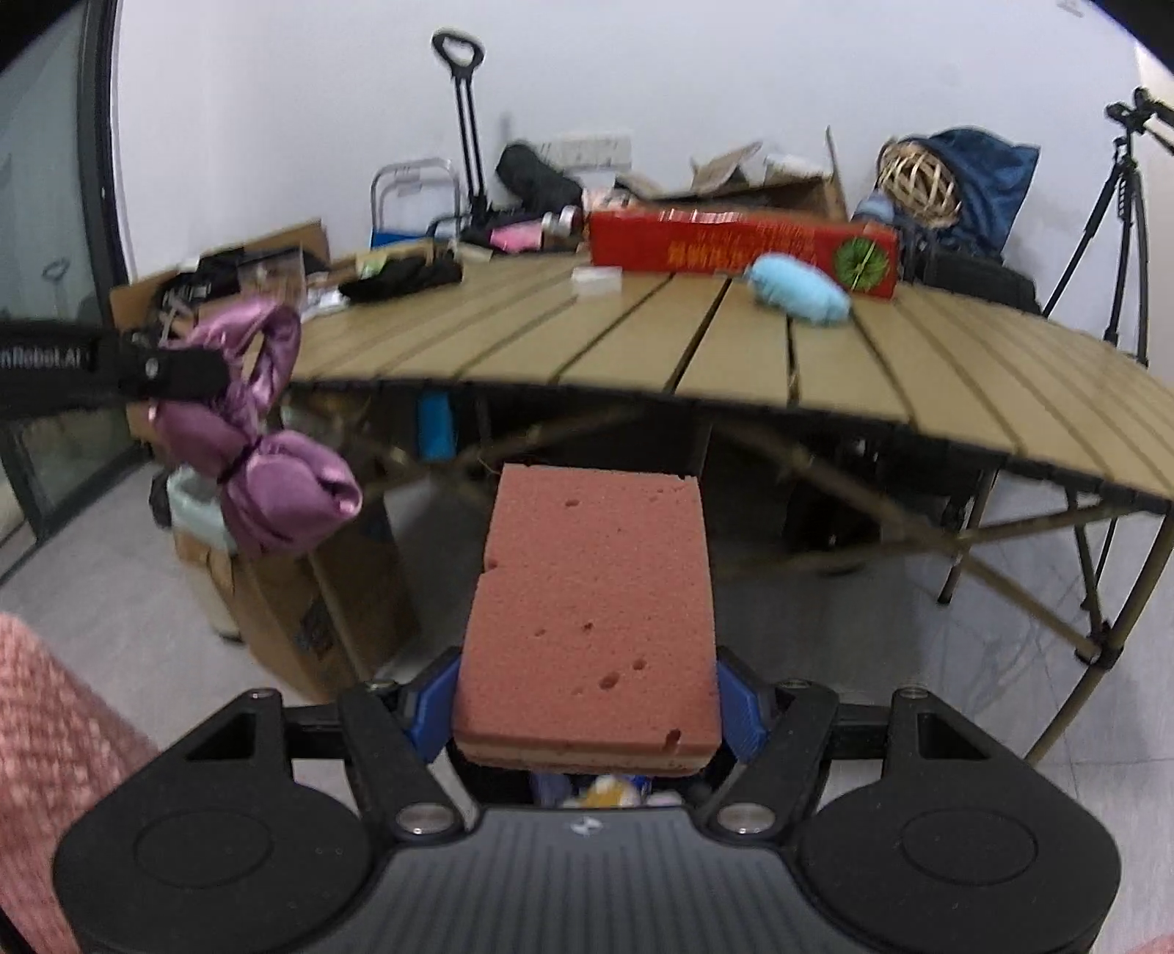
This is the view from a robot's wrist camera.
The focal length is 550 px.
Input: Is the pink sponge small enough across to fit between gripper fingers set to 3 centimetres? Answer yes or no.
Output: No
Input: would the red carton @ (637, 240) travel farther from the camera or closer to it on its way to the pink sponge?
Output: Closer
